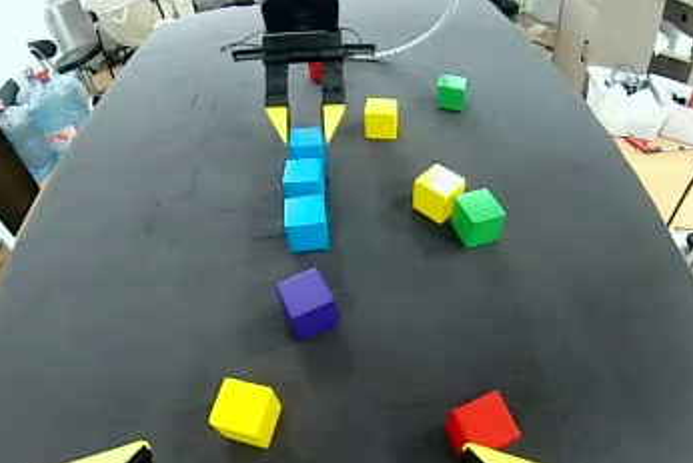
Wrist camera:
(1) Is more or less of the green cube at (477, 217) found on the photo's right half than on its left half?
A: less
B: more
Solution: B
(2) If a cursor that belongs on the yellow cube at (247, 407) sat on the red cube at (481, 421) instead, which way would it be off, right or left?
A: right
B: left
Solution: A
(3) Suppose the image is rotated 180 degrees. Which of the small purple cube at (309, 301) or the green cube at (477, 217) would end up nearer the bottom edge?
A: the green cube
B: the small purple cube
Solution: A
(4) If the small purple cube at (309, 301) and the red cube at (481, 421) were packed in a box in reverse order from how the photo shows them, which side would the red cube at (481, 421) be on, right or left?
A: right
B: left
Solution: B
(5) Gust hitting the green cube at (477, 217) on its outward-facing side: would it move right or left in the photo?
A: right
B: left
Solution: B
